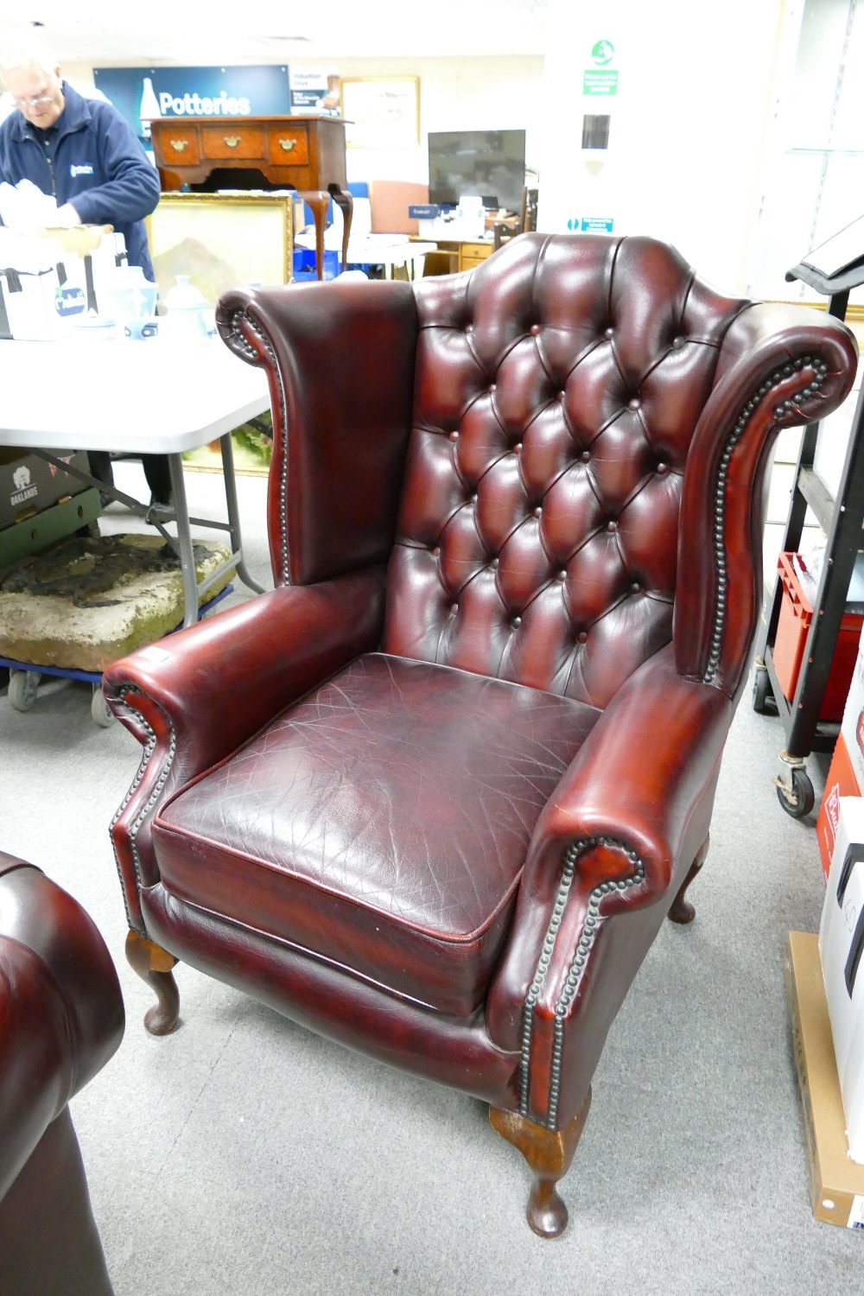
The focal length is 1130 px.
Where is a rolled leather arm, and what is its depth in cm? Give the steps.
Location: (606, 875)
Edges: (524, 1112), (672, 657)
Span in pixels = √((672 − 524)² + (1112 − 657)²) = 478 px
True span ≈ 52.8 cm
Distance = focal length × true span / span in pixels = 1130 × 52.8 / 478 = 124.8 cm
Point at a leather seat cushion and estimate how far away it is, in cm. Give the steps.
Location: (378, 821)
Edges: (168, 891), (596, 715)
Span in pixels = √((596 − 168)² + (891 − 715)²) = 463 px
True span ≈ 56.2 cm
Distance = focal length × true span / span in pixels = 1130 × 56.2 / 463 = 137.2 cm
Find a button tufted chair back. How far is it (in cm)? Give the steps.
Location: (552, 460)
Edges: (505, 678), (599, 238)
Span in pixels = √((599 − 505)² + (678 − 238)²) = 450 px
True span ≈ 66.4 cm
Distance = focal length × true span / span in pixels = 1130 × 66.4 / 450 = 166.7 cm
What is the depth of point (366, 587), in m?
1.781
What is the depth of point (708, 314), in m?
1.541
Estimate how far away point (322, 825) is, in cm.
135.7
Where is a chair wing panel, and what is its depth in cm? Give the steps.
Location: (332, 416)
Edges: (327, 284), (337, 574)
Span in pixels = √((337 − 327)² + (574 − 284)²) = 290 px
True span ≈ 42.7 cm
Distance = focal length × true span / span in pixels = 1130 × 42.7 / 290 = 166.4 cm
